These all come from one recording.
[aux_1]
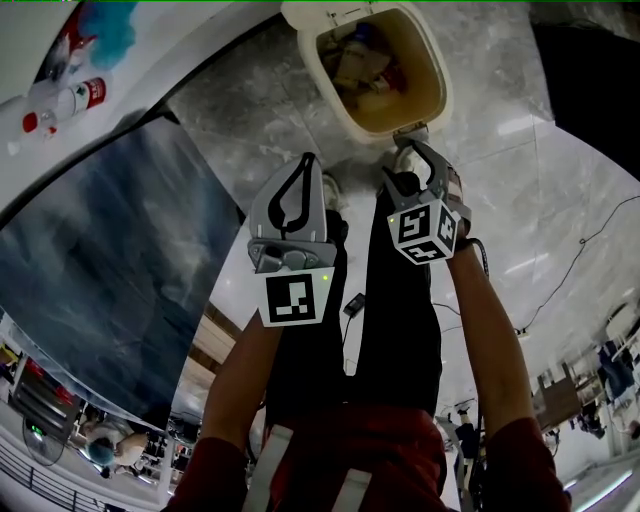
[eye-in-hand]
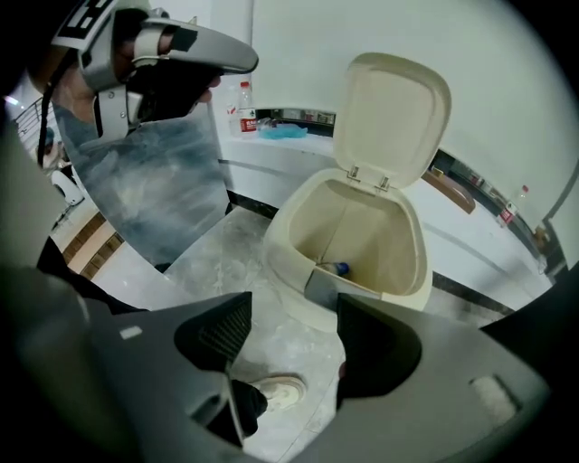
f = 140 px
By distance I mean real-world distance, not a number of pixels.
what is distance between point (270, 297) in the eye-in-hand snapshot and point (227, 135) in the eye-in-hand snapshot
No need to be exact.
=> roughly 29 in
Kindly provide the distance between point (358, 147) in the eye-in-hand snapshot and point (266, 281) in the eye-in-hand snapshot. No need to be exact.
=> roughly 21 in
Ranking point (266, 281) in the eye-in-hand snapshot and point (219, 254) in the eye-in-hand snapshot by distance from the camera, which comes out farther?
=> point (219, 254) in the eye-in-hand snapshot
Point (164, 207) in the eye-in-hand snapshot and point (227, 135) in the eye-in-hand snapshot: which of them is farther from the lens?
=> point (227, 135) in the eye-in-hand snapshot
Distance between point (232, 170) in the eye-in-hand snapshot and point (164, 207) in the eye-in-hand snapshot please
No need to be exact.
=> roughly 14 in
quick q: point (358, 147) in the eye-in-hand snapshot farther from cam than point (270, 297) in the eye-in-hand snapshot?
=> no
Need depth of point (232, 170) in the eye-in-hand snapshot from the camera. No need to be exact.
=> roughly 25 in
